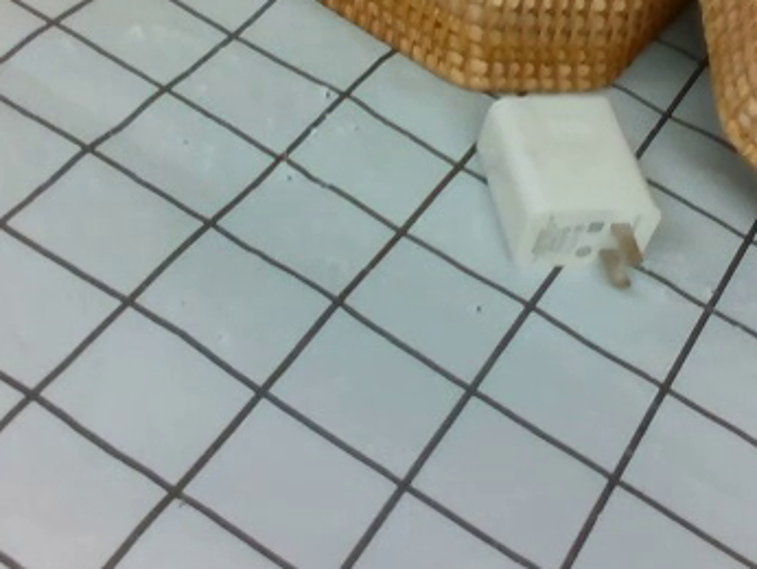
Is the white charger more or less of a hazard to an arm working on the right side of the view than to one on the left?
=> More
Want the white charger closer to the image centre? Push it from which side, left or right?
=> Right
